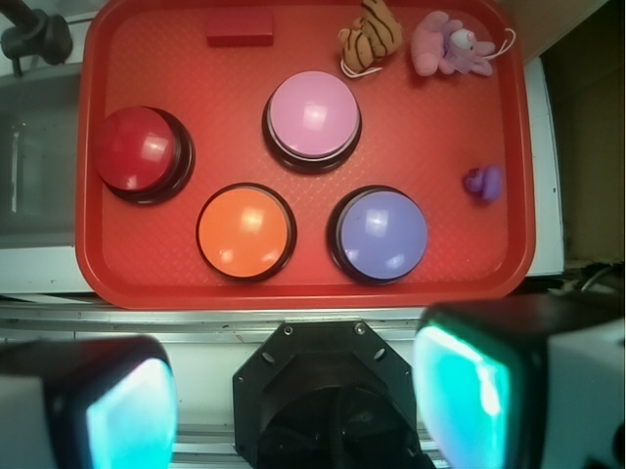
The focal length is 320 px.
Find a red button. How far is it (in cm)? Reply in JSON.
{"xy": [138, 150], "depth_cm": 26.1}
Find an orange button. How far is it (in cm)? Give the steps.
Position in the image: (245, 232)
Opposite edges: (197, 232), (295, 232)
Size in pixels = 295 - 197 = 98 px
True size ≈ 8.0 cm
Depth = focal length × true size / size in pixels = 320 × 8.0 / 98 = 26.1 cm
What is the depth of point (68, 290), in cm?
30.0
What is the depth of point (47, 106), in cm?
30.9
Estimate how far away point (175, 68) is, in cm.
29.7
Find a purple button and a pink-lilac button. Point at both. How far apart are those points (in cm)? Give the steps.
Purple button: at (382, 234), depth ≈ 25.7 cm
Pink-lilac button: at (314, 117), depth ≈ 26.2 cm
Offset in the image plane ≈ 10.9 cm
Depth offset = 26.2 - 25.7 = 0.5 cm
Total distance = √(offset in the image plane² + depth offset²) = √(10.9² + 0.5²) = 10.9 cm
